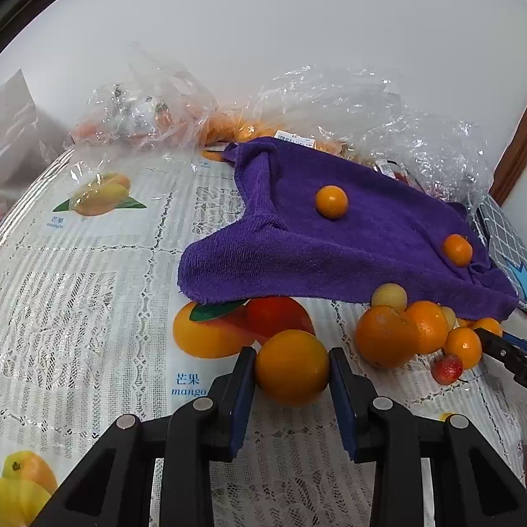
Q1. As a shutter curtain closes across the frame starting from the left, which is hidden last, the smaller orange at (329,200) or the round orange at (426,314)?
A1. the round orange

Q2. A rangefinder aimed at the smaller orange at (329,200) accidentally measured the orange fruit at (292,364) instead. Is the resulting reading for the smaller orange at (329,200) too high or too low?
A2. too low

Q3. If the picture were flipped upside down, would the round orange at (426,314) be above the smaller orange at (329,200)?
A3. yes

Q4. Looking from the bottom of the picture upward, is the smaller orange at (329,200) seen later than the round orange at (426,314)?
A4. yes

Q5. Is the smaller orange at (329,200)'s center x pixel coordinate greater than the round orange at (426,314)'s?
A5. no

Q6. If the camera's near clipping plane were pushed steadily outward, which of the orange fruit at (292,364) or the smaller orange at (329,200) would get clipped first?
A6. the orange fruit

